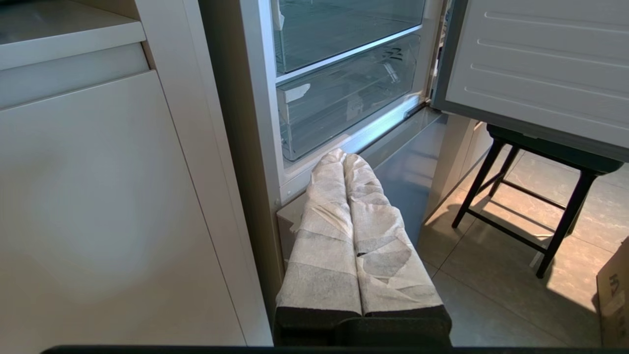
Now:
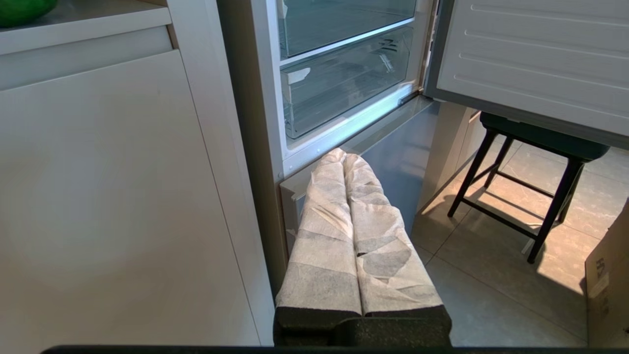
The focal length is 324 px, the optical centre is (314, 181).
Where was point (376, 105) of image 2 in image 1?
[381, 120]
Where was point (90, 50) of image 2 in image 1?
[42, 74]
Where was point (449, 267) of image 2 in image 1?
[454, 282]
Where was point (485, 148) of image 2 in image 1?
[492, 157]
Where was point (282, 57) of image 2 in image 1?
[278, 73]
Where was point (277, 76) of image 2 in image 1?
[272, 94]
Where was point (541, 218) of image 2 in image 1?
[550, 229]
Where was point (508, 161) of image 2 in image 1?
[513, 168]
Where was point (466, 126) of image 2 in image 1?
[471, 134]
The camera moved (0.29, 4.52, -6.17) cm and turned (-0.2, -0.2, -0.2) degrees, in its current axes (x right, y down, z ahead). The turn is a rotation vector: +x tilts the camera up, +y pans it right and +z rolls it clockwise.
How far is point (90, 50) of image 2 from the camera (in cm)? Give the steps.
Match in image 1: (42, 74)
Lens distortion: small
With the camera's turn undone = (42, 74) rotated by (0.2, 0.2, 0.2) degrees = (44, 72)
Shift in x = 44 - 90 = -46 px
Pixels from centre = 44 - 314 = -270 px
Depth = (focal length × move right - pixels from centre × move ahead) / shift = (324 × 0.29 - (-270) × (-6.17)) / (-46) = (93.96 - 1665.9) / (-46) = -1571.94 / (-46) = 34.2 cm
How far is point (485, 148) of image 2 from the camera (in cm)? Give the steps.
Match in image 1: (492, 157)
Lens distortion: small
With the camera's turn undone = (492, 157) rotated by (0.2, 0.2, 0.2) degrees = (494, 156)
Shift in x = 494 - 485 = 9 px, too small to triangulate
Depth ≈ 139.5 cm
